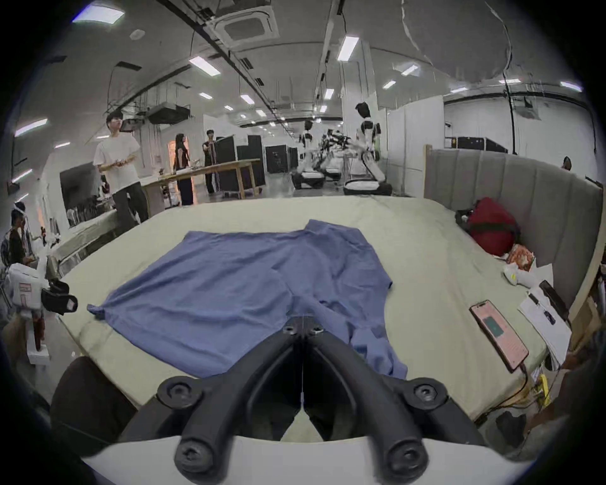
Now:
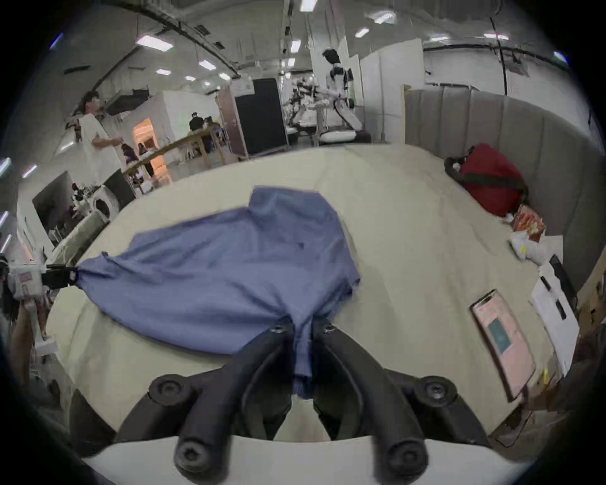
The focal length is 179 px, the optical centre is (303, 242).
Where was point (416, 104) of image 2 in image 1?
[435, 161]
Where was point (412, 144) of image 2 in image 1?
[429, 198]
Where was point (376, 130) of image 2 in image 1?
[397, 182]
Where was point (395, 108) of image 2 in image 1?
[416, 162]
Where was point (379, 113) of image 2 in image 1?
[401, 166]
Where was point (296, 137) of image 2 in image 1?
[322, 182]
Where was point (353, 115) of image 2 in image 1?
[377, 167]
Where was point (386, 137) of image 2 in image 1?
[405, 190]
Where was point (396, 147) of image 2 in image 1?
[415, 200]
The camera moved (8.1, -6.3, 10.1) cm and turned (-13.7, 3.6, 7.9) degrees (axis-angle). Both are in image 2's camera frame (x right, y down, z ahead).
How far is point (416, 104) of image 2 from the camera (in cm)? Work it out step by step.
Same point in image 1: (435, 161)
Lens distortion: too large to triangulate
Depth: about 60.6 cm
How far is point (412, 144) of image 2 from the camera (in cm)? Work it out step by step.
Same point in image 1: (429, 198)
Lens distortion: too large to triangulate
Depth: about 77.3 cm
